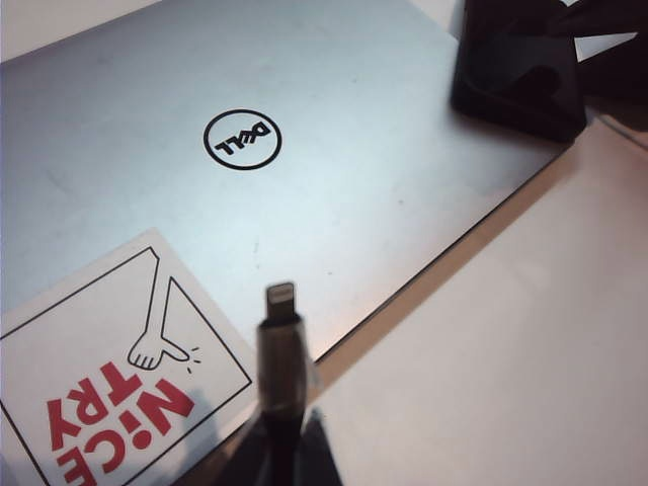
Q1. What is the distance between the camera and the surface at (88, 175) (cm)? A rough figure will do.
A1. 22 cm

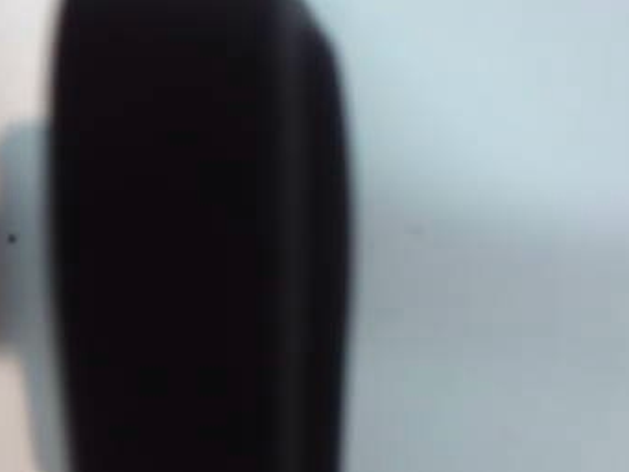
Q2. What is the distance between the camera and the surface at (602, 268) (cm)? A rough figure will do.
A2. 11 cm

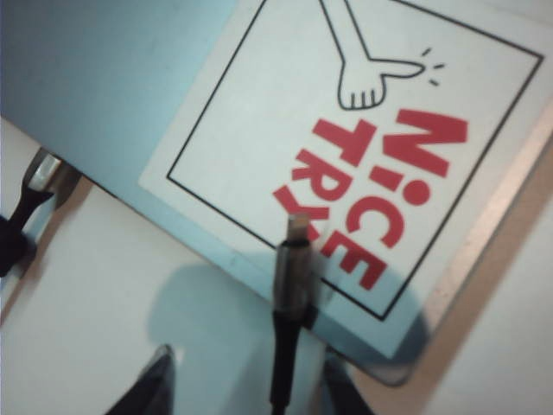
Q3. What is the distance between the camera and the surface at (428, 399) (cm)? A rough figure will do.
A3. 11 cm

